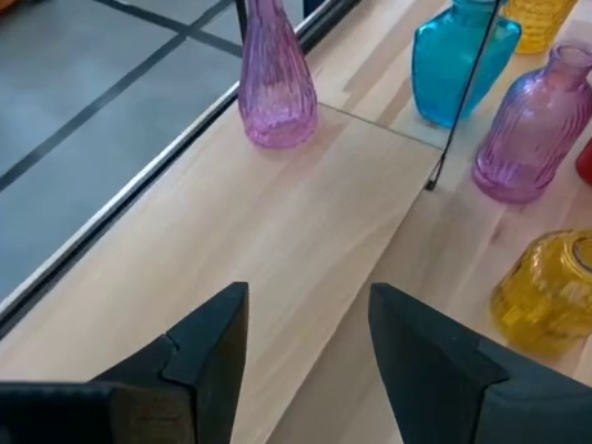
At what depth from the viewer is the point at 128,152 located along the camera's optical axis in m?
1.623

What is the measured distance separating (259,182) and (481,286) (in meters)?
0.197

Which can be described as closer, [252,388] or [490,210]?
[252,388]

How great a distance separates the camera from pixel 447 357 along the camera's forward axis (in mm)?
69

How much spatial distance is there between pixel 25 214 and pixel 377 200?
157.2 centimetres

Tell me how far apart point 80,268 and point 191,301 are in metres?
0.098

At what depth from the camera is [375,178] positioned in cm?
34.3

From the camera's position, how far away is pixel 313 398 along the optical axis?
0.966 feet

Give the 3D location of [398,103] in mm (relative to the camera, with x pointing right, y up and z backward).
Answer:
(109, 127, -452)

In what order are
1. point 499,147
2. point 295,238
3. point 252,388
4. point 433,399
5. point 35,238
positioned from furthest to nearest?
point 35,238
point 499,147
point 295,238
point 252,388
point 433,399

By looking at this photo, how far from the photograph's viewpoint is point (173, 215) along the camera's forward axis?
337 mm

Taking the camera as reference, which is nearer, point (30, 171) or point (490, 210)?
point (490, 210)

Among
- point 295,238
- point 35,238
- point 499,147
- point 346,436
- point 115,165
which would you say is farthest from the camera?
point 115,165

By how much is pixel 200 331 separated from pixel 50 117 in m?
2.052

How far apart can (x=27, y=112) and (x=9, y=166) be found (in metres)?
0.323

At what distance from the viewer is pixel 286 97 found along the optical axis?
0.334 metres

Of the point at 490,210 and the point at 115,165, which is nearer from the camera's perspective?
the point at 490,210

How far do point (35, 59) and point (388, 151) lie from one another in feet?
7.494

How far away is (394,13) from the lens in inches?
21.41

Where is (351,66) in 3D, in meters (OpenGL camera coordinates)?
(0.065, 0.182, -0.492)

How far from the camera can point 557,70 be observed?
0.962ft

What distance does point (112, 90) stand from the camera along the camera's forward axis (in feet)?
6.037

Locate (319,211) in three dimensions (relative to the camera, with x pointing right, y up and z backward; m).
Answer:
(0.018, 0.008, -0.329)
